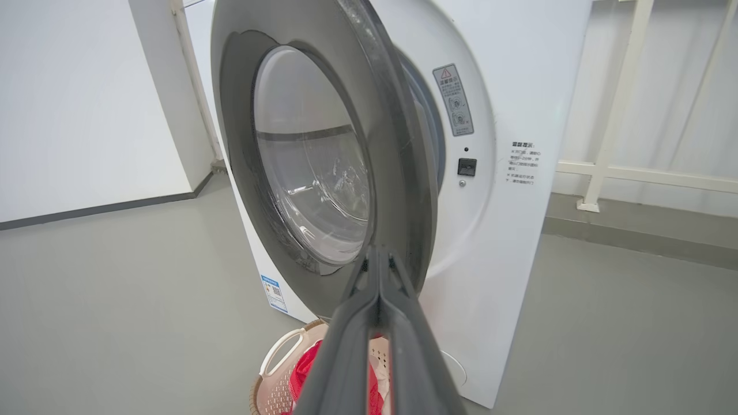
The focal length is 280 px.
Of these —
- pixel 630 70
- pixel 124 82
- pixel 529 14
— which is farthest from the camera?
pixel 124 82

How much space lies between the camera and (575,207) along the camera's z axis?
1.114 meters

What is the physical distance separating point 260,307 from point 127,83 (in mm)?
1590

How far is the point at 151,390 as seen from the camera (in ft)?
2.071

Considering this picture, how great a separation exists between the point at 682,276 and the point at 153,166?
2.517m

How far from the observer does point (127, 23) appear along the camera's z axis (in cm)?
138.6

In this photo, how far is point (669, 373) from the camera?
0.578 m

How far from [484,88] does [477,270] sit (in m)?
0.236

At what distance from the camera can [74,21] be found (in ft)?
4.428

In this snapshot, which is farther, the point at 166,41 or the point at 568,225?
the point at 166,41

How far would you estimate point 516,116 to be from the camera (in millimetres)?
298

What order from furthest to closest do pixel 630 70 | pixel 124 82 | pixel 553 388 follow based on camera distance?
pixel 124 82
pixel 630 70
pixel 553 388

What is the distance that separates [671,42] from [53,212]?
3203mm

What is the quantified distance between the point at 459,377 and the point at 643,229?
0.947 m

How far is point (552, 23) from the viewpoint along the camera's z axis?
25.1 centimetres

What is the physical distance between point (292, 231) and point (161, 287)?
754 mm

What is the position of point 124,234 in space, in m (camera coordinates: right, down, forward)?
(-1.245, 0.011, 1.417)

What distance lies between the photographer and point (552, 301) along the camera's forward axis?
79.5cm

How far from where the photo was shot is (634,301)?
30.31 inches

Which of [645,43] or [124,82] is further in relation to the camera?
[124,82]

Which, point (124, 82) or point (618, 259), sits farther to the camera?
point (124, 82)

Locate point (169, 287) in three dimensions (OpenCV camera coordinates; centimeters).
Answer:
(-69.5, 19.4, 98.3)

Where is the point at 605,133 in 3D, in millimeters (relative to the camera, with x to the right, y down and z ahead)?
(840, -349, 966)
